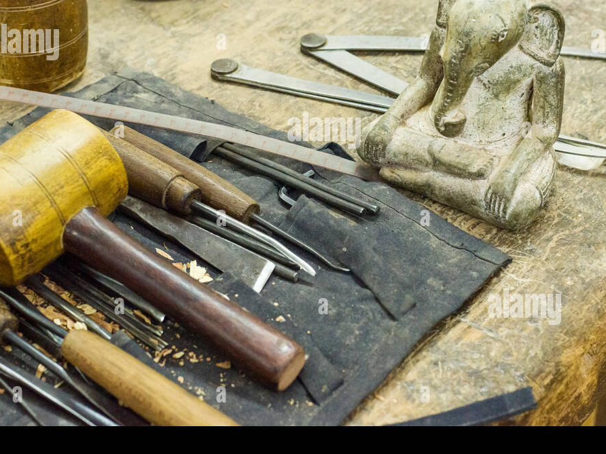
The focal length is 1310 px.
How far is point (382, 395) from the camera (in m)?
0.763
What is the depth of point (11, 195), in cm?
77.3
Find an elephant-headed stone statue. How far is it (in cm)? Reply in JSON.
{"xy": [479, 104], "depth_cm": 86.7}
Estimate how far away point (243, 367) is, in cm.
76.3
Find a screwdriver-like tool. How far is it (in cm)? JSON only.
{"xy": [219, 195], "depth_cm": 85.8}
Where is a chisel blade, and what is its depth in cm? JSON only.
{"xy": [201, 243], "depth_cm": 84.0}
